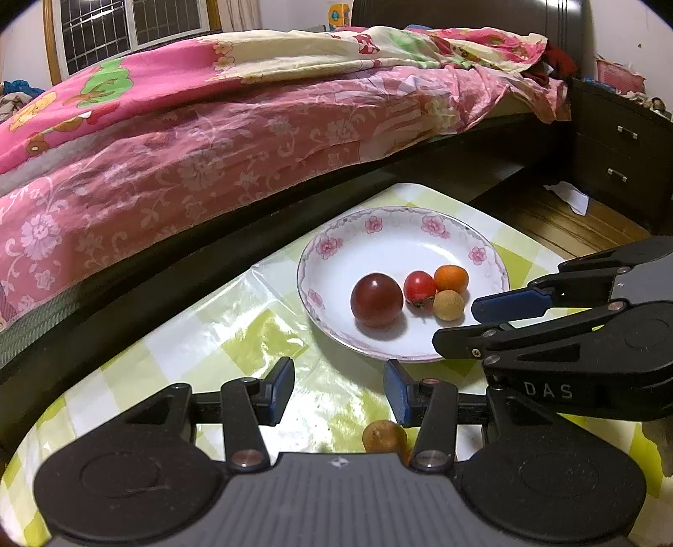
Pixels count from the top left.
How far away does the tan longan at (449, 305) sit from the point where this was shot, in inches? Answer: Around 9.4 inches.
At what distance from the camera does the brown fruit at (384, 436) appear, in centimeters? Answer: 17.6 centimeters from the camera.
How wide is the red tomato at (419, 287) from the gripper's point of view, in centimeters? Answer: My estimate is 2.6 centimeters.
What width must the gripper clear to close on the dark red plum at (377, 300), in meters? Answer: 0.041 meters or so.
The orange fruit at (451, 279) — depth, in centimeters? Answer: 24.9 centimeters from the camera.
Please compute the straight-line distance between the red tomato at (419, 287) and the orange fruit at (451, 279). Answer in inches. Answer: Approximately 1.1 inches.
